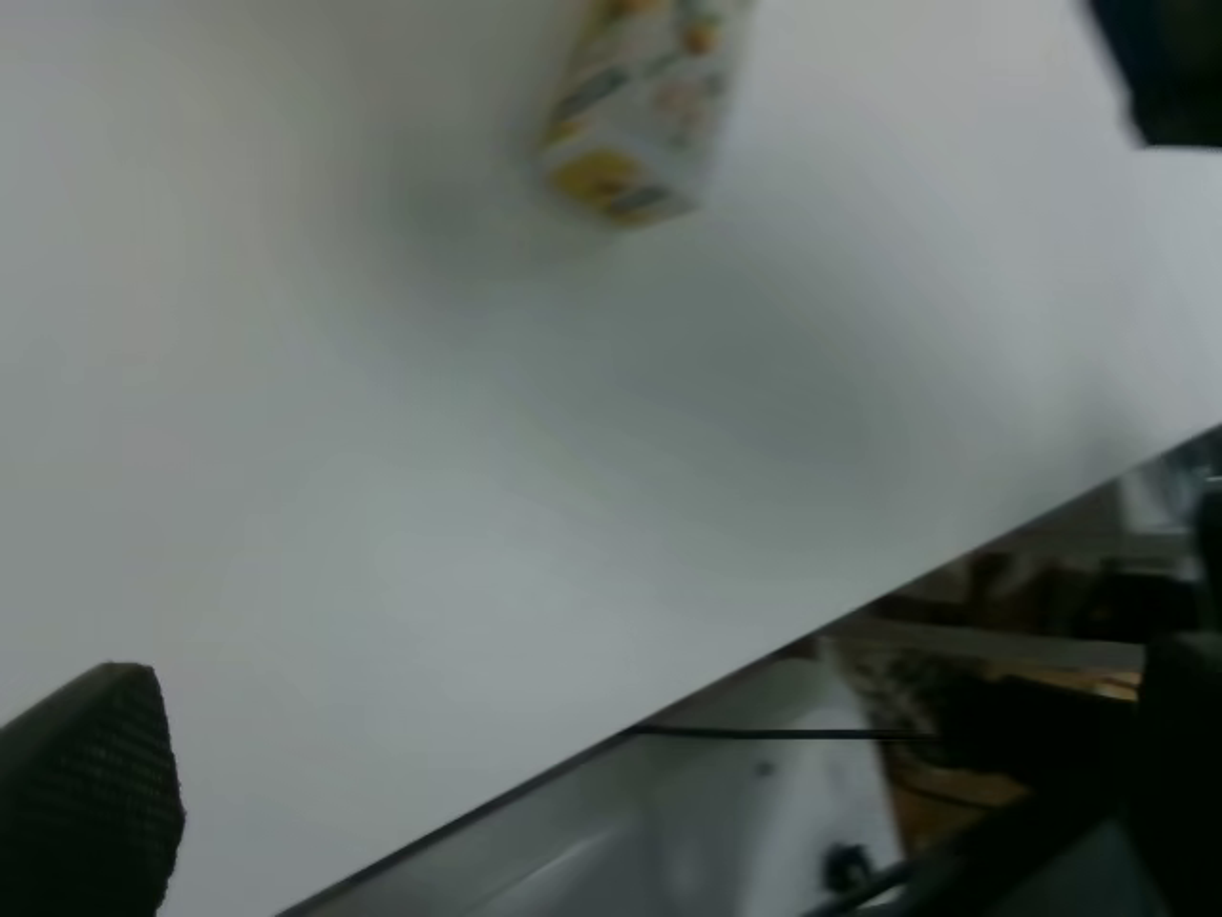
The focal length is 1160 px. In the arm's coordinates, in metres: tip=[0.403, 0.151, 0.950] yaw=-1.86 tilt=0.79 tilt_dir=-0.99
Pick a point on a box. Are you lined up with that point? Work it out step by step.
Box: at (640, 98)
Going straight down, the gripper lands at: (174, 699)
Offset right in the image ≈ 0.115 m
Offset up in the image ≈ 0.168 m
Image right, in the arm's axes = (cos(yaw), sin(yaw)) = (cos(-1.86), sin(-1.86)) = (-0.285, -0.958)
Image up, in the arm's axes = (-sin(yaw), cos(yaw)) = (0.958, -0.285)
Move = offset right · image right + offset up · image up = 0.115 · (-0.285, -0.958) + 0.168 · (0.958, -0.285) = (0.128, -0.158) m
New position = tip + move = (0.403, 0.151) + (0.128, -0.158) = (0.531, -0.007) m
Distance to move = √(0.128² + (-0.158)²) = 0.203 m
Lined up (within 0.02 m)? 0.203 ≥ 0.02, so no
